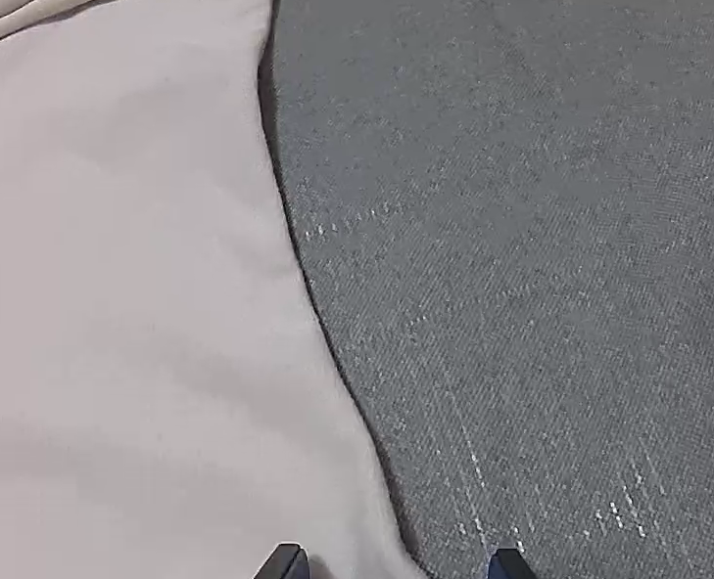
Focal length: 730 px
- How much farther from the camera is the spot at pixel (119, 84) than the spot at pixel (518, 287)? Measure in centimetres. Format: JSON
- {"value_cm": 7.7}
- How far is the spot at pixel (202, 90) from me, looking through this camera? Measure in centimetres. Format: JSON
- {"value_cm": 25.6}
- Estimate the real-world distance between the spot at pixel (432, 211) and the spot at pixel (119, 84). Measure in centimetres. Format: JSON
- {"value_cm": 14.1}
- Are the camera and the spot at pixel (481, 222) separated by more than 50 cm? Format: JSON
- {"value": false}
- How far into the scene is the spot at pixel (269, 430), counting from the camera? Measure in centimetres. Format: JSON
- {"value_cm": 18.4}
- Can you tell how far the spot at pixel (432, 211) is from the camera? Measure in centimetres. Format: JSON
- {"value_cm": 21.0}
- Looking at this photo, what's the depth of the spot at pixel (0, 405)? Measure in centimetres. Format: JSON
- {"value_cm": 20.8}
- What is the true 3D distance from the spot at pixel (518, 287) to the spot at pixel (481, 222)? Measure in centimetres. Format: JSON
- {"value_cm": 2.4}
